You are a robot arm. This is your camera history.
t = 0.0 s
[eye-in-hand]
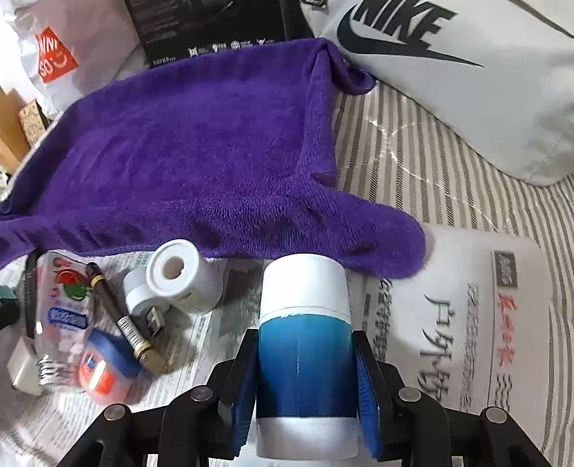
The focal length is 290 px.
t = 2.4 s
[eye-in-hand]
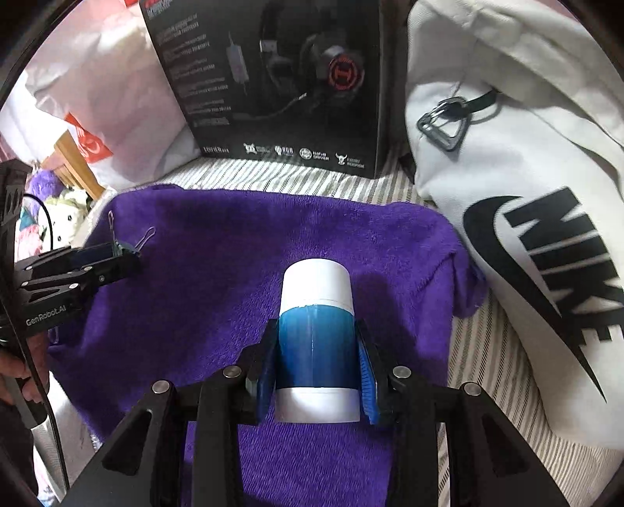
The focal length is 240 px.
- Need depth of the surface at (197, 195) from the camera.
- 16.8 cm
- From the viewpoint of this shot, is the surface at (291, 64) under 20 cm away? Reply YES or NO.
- YES
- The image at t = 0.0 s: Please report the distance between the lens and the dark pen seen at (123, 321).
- 12.9 cm
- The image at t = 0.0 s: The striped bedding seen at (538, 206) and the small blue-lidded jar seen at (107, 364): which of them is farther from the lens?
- the striped bedding
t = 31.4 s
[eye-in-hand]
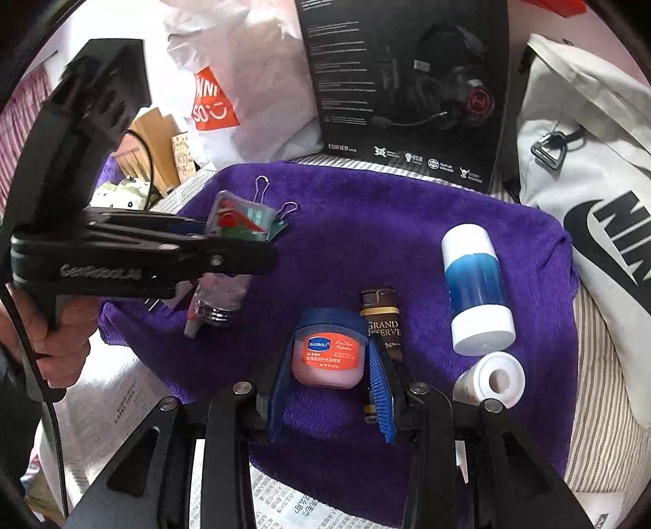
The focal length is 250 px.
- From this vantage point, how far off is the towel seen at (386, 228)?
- 19.4 cm
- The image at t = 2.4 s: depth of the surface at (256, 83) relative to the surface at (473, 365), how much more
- 2.8 cm
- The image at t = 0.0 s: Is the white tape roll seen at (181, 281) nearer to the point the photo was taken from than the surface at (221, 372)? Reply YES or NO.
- NO
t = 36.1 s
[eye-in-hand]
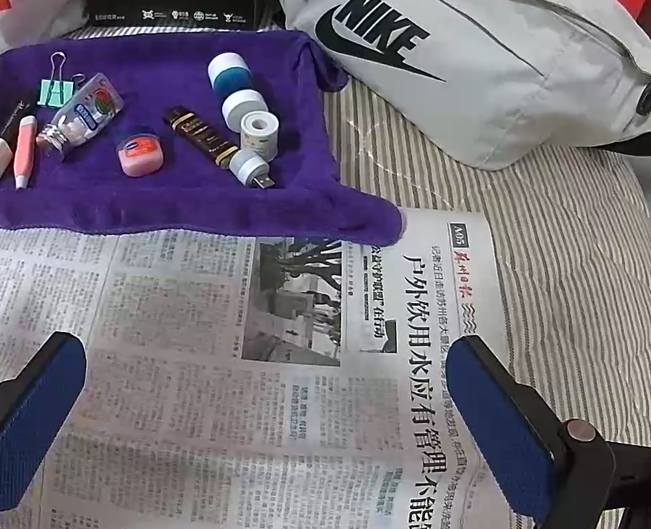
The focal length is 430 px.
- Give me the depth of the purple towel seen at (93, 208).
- 25.2 cm
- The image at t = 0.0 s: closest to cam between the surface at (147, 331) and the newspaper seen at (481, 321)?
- the newspaper seen at (481, 321)
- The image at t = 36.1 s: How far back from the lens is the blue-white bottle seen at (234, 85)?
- 31.8 cm
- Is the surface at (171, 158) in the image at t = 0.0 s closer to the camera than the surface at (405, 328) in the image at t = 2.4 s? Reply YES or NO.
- NO
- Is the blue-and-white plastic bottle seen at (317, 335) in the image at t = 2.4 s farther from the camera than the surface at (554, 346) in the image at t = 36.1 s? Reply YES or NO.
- NO
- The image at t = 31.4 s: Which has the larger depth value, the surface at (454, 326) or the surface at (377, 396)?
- the surface at (454, 326)
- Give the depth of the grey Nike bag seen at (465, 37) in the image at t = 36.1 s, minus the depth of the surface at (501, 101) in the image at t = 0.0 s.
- 14.9 cm
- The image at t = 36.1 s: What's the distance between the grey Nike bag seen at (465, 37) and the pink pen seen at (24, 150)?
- 37.3 cm
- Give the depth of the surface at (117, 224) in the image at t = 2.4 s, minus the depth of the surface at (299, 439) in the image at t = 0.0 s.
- 12.0 cm
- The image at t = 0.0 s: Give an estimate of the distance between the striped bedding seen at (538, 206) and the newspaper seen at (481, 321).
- 11.1 cm
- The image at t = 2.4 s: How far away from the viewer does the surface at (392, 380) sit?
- 7.2 cm
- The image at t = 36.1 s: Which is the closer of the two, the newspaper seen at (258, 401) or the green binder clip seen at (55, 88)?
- the newspaper
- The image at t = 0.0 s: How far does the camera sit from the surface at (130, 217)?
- 14.2 cm
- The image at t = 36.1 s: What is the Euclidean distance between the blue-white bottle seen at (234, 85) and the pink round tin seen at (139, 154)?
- 9.8 cm
